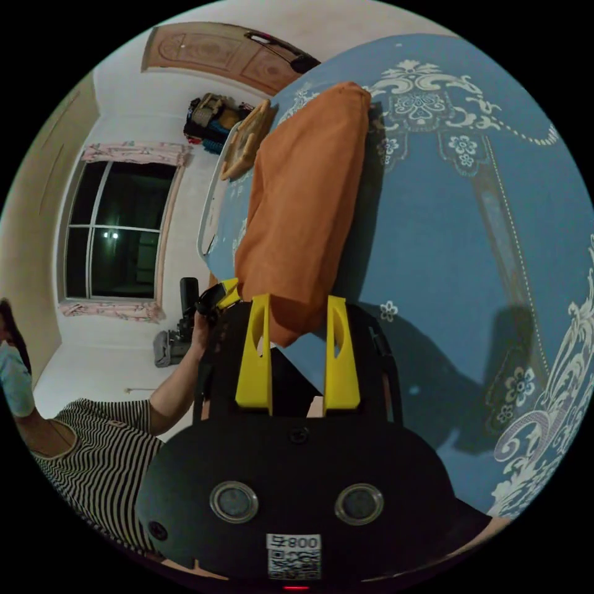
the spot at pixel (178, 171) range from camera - 209.0 cm
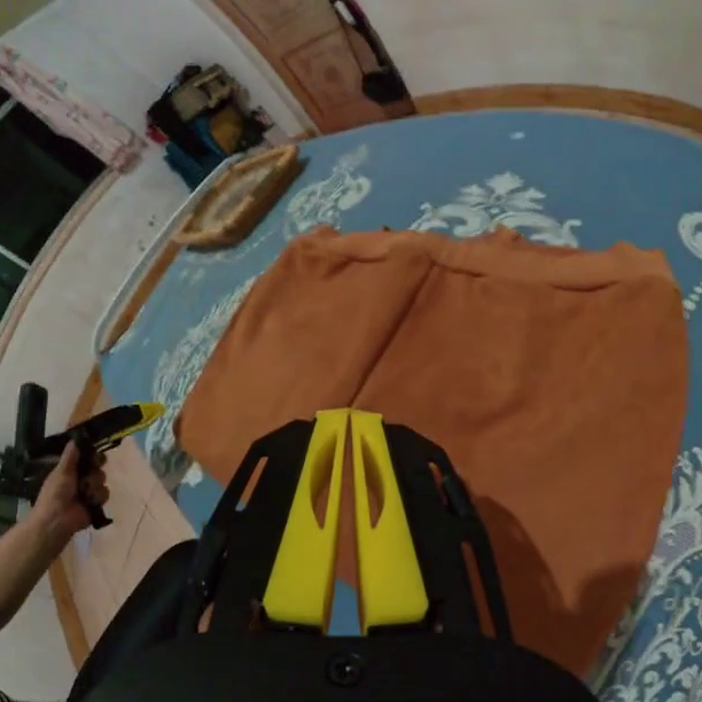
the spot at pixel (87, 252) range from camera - 242.6 cm
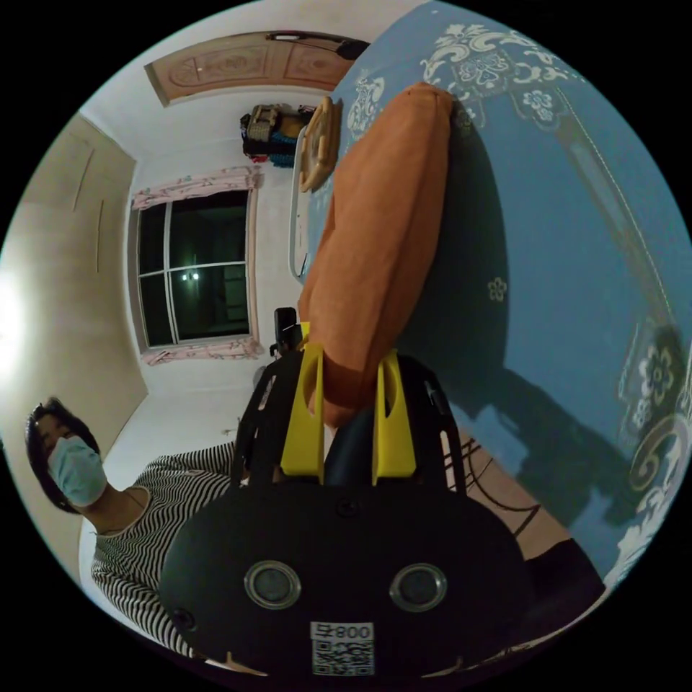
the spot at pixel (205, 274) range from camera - 288.8 cm
